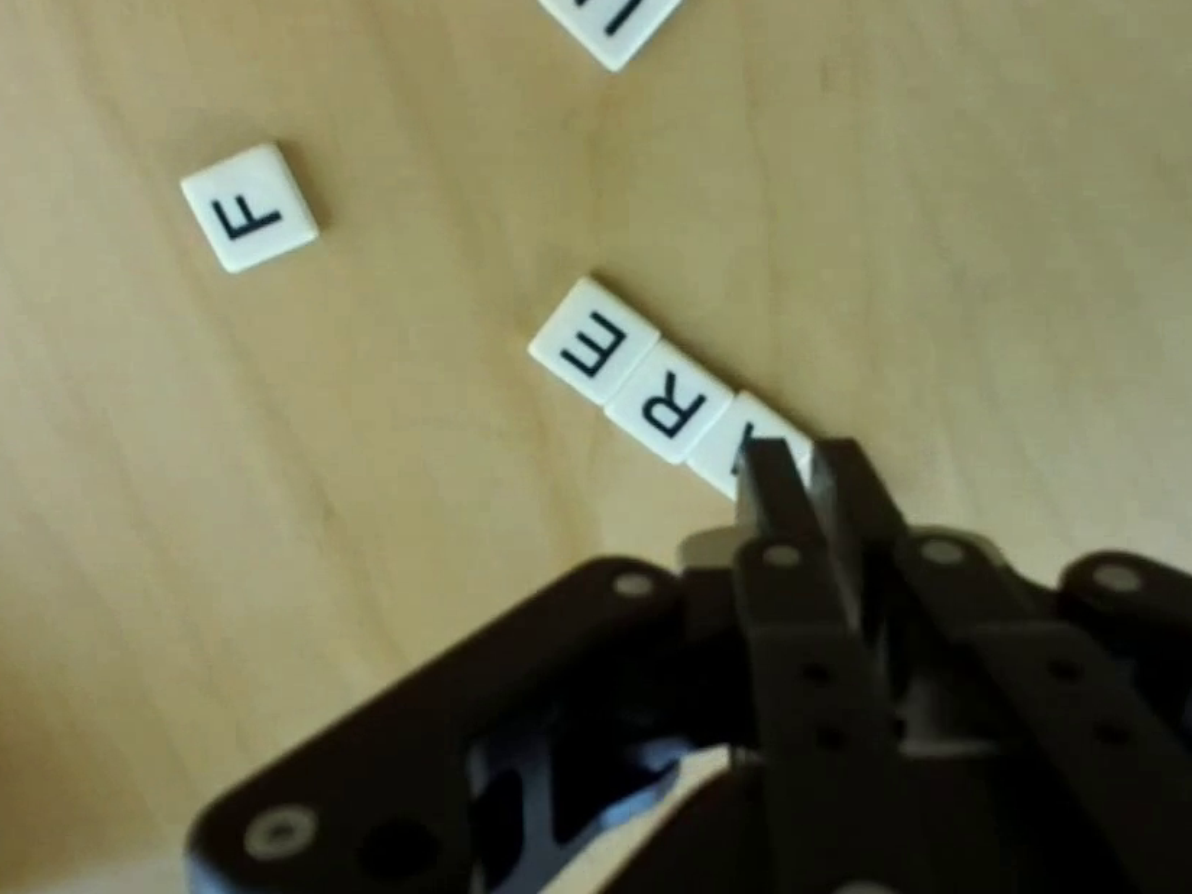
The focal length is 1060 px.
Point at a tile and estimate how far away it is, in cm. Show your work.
Pixel: (242, 194)
Opposite edges: (226, 160), (274, 256)
Size in the image = √((274 − 226)² + (256 − 160)²) = 107 px
True size ≈ 1.9 cm
Depth = focal length × true size / size in the image = 1060 × 1.9 / 107 = 18.8 cm
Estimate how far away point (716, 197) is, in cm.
19.0
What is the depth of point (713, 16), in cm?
18.1
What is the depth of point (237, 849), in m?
0.08
